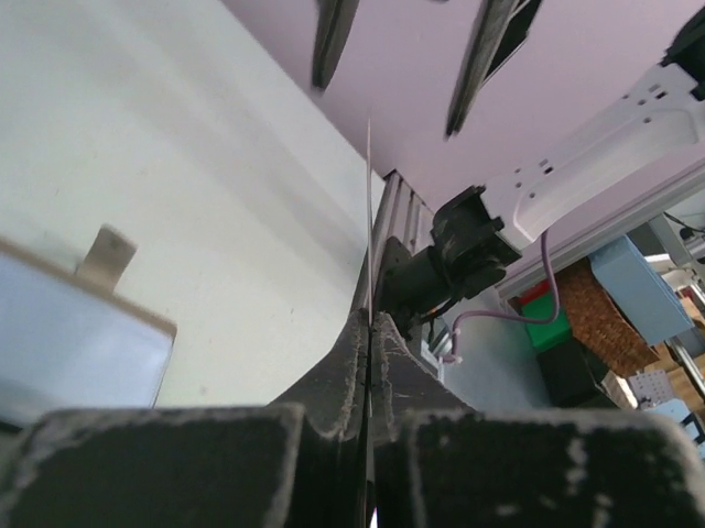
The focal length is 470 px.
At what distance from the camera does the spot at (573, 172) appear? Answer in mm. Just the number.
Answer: 416
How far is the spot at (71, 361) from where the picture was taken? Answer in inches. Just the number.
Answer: 9.1
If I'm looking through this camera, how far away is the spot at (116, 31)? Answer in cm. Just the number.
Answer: 42.5
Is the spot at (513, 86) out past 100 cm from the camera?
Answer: no
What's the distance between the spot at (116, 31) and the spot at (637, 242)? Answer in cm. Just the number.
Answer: 90.9
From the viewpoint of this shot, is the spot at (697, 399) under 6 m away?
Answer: yes
